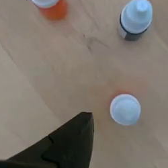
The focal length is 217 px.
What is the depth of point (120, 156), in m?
0.15
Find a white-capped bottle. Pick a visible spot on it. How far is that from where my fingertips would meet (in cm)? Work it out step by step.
Where the fingertips would meet: pixel (136, 117), depth: about 10.9 cm
White-capped bottle: pixel (125, 109), depth: about 10.8 cm
Forward = object depth - fingertip depth = 10.8 - 10.9 = -0.1 cm
Right of the fingertips: about -0.6 cm
Down from the fingertips: about -0.4 cm
Straight-line distance = sqrt(forward^2 + right^2 + down^2) = sqrt((-0.1)^2 + (-0.6)^2 + (-0.4)^2) = 0.7 cm
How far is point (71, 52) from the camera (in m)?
0.15
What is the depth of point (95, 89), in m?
0.15
